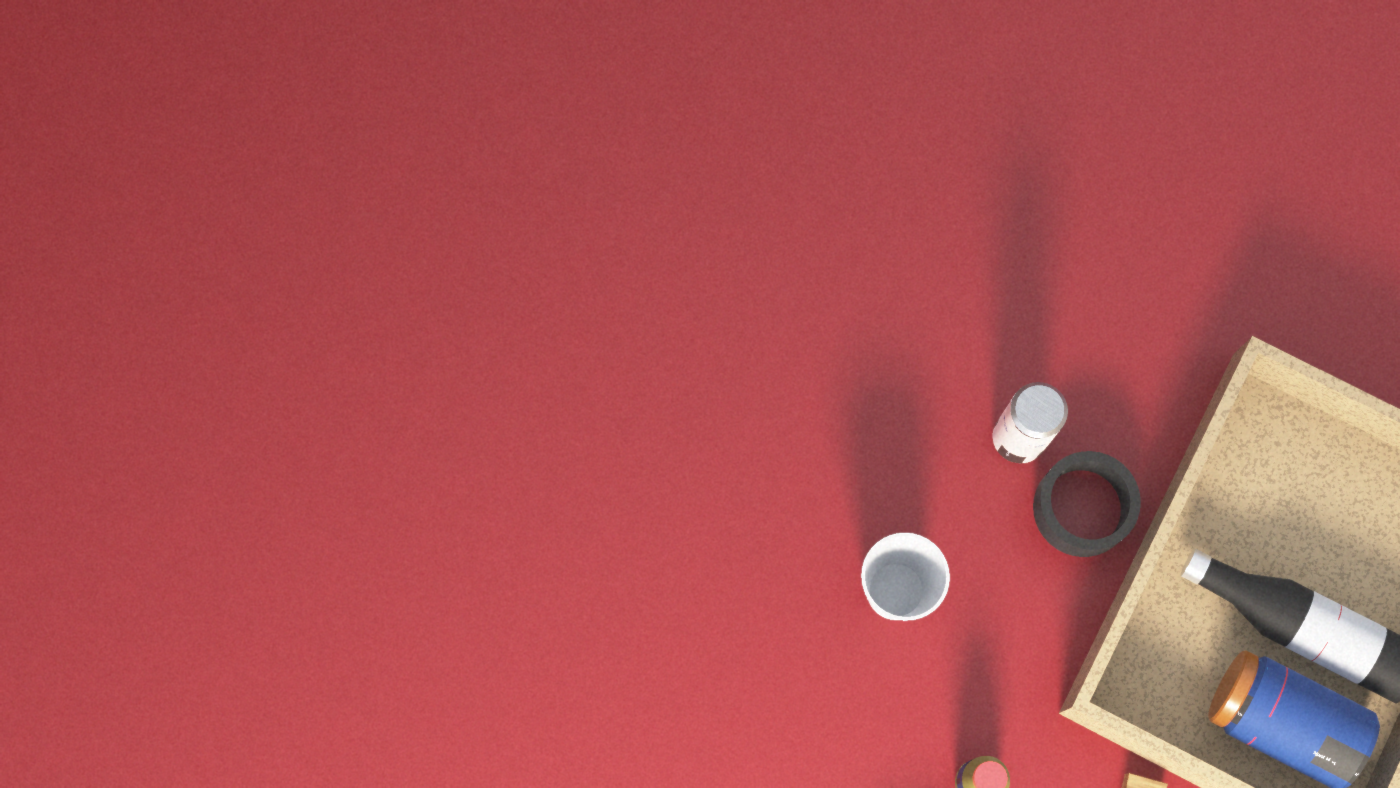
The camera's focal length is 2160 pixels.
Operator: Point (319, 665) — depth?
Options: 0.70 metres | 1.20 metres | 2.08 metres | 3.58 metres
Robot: 2.08 metres
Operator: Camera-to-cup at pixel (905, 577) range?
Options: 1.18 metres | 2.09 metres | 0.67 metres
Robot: 2.09 metres
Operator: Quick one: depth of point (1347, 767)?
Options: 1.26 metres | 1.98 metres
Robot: 1.98 metres
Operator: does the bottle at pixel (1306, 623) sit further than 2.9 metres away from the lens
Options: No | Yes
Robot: No
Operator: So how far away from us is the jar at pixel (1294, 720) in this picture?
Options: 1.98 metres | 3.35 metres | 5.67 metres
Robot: 1.98 metres
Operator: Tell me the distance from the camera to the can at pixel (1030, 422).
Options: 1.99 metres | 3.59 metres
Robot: 1.99 metres
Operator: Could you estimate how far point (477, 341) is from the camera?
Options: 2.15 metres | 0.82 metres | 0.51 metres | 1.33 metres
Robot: 2.15 metres
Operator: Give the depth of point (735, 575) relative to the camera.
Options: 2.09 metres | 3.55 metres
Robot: 2.09 metres
